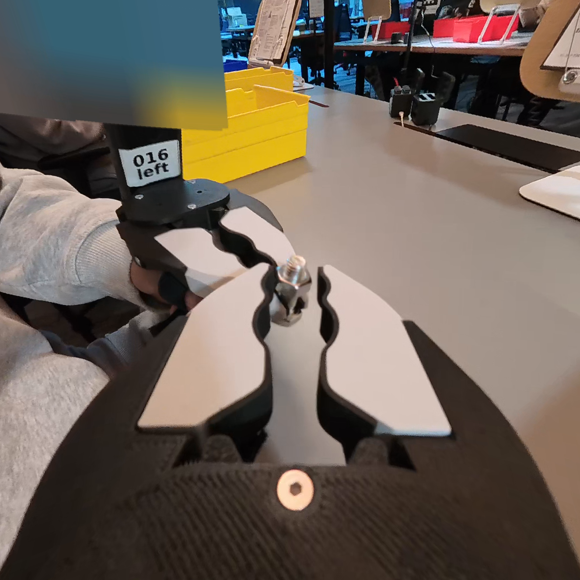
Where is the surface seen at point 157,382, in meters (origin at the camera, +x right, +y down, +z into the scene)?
(-0.032, 0.023, 0.074)

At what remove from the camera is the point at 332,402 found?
0.071 meters

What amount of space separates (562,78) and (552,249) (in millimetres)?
178

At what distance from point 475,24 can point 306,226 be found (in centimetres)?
217.5

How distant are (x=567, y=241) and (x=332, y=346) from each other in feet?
1.272

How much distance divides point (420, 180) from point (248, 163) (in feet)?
0.965

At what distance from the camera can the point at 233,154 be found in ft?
1.643

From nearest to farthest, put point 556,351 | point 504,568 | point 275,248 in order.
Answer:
point 504,568 < point 275,248 < point 556,351

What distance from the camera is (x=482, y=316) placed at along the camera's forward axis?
10.29 inches

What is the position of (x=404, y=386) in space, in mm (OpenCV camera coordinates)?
(29, 24, 74)

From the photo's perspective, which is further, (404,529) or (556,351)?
(556,351)

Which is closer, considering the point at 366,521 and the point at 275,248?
the point at 366,521

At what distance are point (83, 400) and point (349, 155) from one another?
0.563m

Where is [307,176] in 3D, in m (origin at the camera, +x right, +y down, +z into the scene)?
(0.033, -0.202, 0.519)

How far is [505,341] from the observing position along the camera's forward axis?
24.0cm

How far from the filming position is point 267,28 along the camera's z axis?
114.7cm

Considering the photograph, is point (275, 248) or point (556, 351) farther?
point (556, 351)

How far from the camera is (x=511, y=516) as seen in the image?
51 millimetres

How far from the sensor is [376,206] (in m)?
0.422

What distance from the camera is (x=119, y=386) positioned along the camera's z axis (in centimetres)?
7.3

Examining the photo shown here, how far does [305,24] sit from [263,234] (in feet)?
16.688

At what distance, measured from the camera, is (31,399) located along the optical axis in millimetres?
228

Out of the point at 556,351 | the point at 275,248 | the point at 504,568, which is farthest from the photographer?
the point at 556,351
